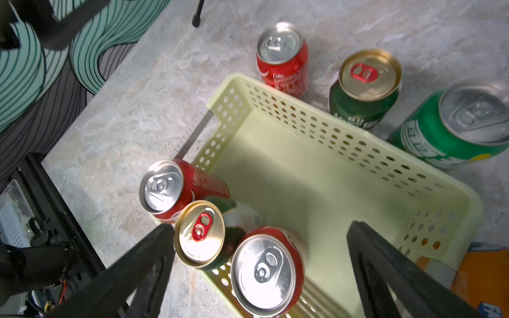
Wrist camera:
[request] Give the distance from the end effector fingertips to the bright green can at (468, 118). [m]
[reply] 0.196 m
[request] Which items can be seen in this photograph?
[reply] The photograph shows red and green beverage cans, a pale perforated basket, dark gripper fingers, and a wavy-patterned material.
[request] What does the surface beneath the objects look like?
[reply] A grey, mottled, stone-like surface.
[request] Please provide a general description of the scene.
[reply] A pale, perforated plastic basket rests on a grey, mottled surface, with several beverage cans in and around it. Three cans are grouped at one side of the basket, while others stand beyond its far edge. Dark gripper fingers extend into view from the bottom, and a wavy-patterned material is visible in the upper left corner.
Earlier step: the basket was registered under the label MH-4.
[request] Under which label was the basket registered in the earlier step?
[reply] The basket was registered under the label MH-4.
